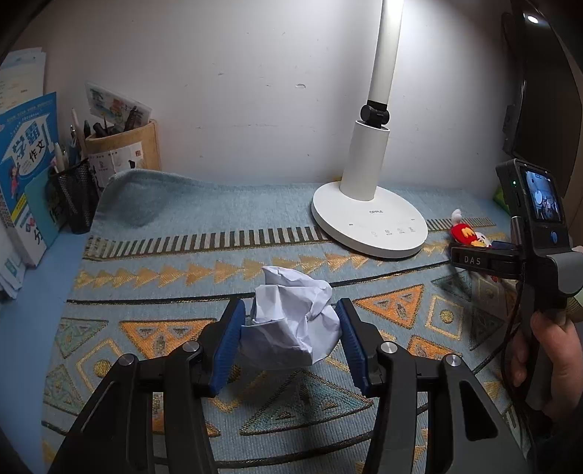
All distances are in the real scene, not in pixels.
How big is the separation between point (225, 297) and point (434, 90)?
1.420 ft

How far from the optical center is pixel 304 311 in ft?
0.319

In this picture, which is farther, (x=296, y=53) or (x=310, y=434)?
(x=296, y=53)

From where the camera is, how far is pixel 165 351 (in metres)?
0.128

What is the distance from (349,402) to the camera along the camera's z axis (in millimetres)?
115

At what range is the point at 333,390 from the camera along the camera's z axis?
0.122 metres

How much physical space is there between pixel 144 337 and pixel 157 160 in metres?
0.202

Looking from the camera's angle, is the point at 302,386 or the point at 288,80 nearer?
the point at 302,386

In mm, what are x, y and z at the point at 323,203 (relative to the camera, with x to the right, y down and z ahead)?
(39, -40, 271)

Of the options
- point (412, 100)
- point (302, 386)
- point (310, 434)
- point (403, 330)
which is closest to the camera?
point (310, 434)

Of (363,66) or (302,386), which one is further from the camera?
(363,66)

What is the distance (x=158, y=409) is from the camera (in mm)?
93

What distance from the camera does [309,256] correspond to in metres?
0.221

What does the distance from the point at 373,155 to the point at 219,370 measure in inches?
10.44

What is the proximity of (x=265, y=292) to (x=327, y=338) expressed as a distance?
3.7cm

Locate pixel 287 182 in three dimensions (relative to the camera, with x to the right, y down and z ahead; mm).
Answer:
(-5, -81, 331)

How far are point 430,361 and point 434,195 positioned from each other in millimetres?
413

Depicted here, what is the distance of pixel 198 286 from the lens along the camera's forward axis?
0.179 metres

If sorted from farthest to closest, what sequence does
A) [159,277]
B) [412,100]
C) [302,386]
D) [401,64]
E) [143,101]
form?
1. [412,100]
2. [401,64]
3. [143,101]
4. [159,277]
5. [302,386]

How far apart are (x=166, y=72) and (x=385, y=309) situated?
0.358 metres

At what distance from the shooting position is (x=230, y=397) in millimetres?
112

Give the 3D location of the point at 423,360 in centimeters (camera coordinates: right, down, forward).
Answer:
(5.2, 4.7, 6.8)

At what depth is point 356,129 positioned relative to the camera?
0.801ft
